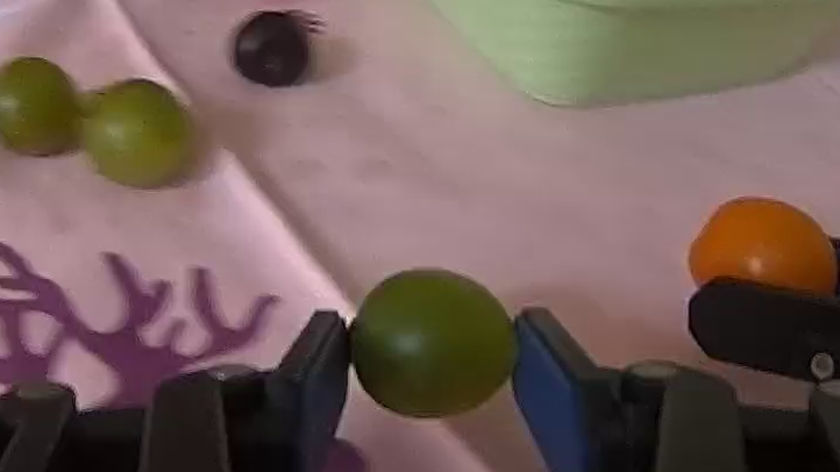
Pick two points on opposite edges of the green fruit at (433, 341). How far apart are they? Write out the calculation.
Actual size ≈ 2.6 cm
Edges: (433, 269), (433, 419)
Size in the image = 419 - 269 = 150 px
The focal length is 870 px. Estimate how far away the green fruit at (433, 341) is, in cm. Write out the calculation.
Distance from the camera = focal length × actual size / size in the image = 870 × 2.6 / 150 = 15.1 cm
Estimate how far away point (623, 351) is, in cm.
20.0
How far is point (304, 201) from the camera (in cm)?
22.4
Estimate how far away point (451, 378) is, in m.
0.139
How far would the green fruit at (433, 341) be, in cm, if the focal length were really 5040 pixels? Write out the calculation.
Distance from the camera = focal length × actual size / size in the image = 5040 × 2.6 / 150 = 87.4 cm
